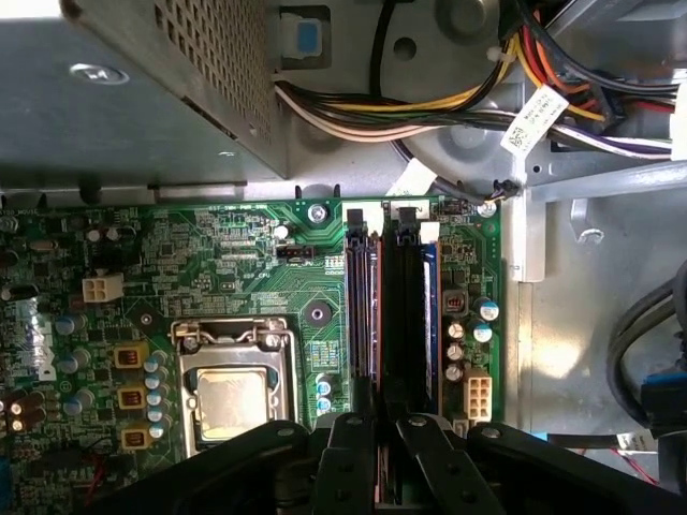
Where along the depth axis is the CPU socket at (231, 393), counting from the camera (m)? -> Roughly 0.183 meters.
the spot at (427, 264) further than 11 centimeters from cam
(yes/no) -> Yes.
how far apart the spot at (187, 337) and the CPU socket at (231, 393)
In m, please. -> Roughly 0.031 meters.
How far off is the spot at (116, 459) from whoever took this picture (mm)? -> Roughly 191 millimeters from the viewpoint.
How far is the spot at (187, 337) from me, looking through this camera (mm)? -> 184 millimeters or so.
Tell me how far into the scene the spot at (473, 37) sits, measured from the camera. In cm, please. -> I'd say 18.5 centimeters.
